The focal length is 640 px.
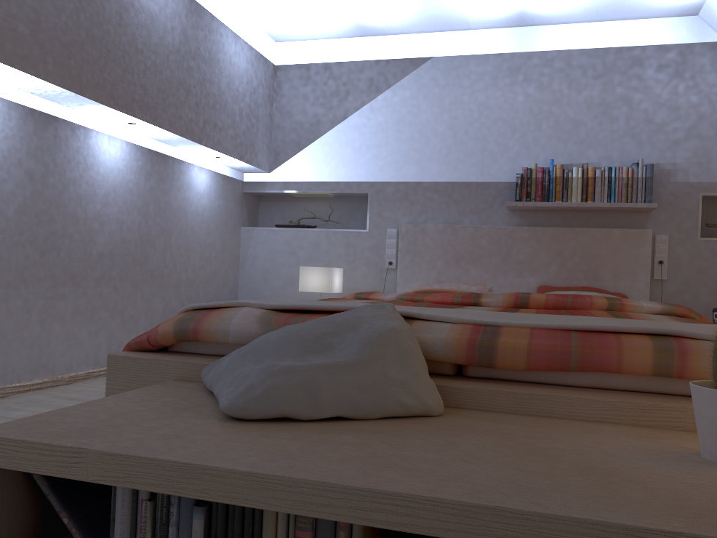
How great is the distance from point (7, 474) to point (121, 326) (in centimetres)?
260

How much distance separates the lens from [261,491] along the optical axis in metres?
0.96

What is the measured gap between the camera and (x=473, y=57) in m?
4.55

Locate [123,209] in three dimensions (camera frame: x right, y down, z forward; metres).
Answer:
(-1.32, -0.34, 3.63)

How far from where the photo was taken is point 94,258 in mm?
3404

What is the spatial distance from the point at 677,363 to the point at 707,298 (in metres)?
3.02

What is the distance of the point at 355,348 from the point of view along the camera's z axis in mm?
1431

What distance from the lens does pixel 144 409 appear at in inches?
53.1

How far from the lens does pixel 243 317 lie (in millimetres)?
1814

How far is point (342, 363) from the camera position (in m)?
1.38

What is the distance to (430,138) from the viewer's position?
462cm

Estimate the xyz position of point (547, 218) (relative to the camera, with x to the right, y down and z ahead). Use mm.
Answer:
(1286, -343, 4384)

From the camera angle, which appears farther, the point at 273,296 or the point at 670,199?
the point at 273,296

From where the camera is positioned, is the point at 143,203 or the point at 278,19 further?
the point at 278,19

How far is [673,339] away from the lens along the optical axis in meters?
1.56

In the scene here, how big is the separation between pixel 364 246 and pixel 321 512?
12.6ft

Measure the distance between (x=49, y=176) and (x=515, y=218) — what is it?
290 centimetres

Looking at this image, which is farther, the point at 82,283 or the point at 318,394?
the point at 82,283

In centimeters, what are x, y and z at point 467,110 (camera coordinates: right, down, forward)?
(77, -111, 455)

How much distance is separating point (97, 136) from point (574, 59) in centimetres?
308

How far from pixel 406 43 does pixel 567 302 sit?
2.41 m

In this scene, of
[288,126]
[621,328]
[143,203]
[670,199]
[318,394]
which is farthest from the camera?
[288,126]

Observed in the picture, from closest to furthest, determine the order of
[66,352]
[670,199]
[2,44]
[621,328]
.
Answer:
[621,328] < [2,44] < [66,352] < [670,199]
